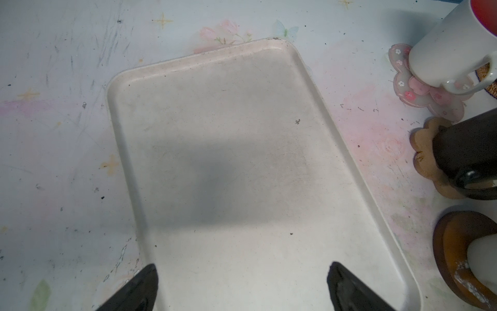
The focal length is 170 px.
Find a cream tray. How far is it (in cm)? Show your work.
Pixel: (215, 134)
Opposite edges: (135, 220), (358, 170)
Apparent span = √((358 - 135)² + (220 - 170)²) = 229 px
Actual span ≈ 27.6 cm
Distance from the camera = focal length · actual span / apparent span = 170 · 27.6 / 229 = 20.5 cm
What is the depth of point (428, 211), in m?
0.238
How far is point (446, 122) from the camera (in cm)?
27.4
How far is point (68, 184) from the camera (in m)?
0.195
